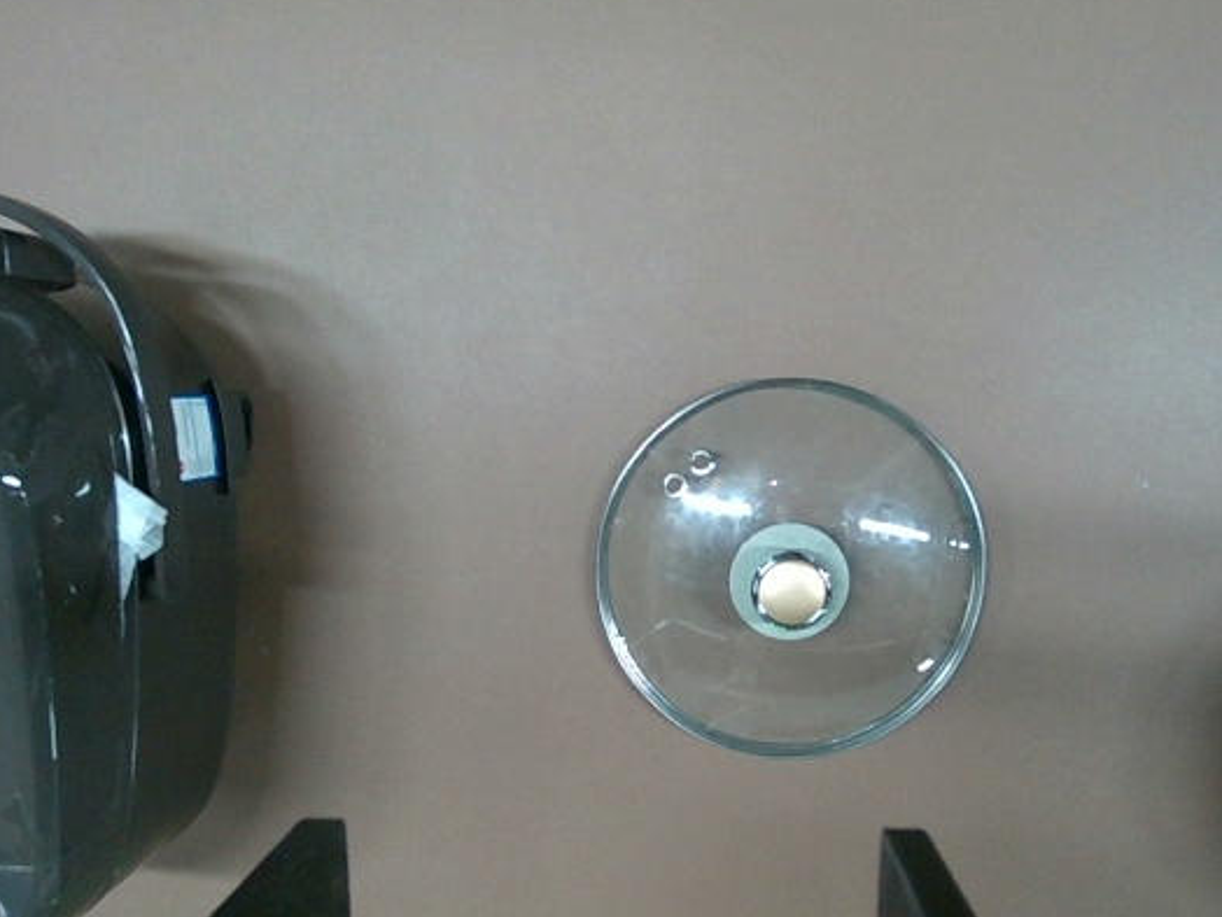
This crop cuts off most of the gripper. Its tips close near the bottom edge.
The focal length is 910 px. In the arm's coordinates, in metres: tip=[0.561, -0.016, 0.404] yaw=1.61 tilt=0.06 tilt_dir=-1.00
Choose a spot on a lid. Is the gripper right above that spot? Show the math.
Lid: pixel (791, 549)
Going straight down, the gripper lands at: (690, 556)
Error right in the image ≈ 0.061 m
Error up in the image ≈ 0.010 m
Image right, in the arm's axes = (cos(yaw), sin(yaw)) = (cos(1.61), sin(1.61)) = (-0.039, 0.999)
Image up, in the arm's axes = (-sin(yaw), cos(yaw)) = (-0.999, -0.039)
Move = error right × image right + error up × image up = 0.061 × (-0.039, 0.999) + 0.010 × (-0.999, -0.039) = (-0.012, 0.061) m
New position = tip + move = (0.561, -0.016) + (-0.012, 0.061) = (0.549, 0.045) m
Distance to move = √((-0.012)² + 0.061²) = 0.062 m
Lined up (within 0.02 m)? 0.062 ≥ 0.02, so no
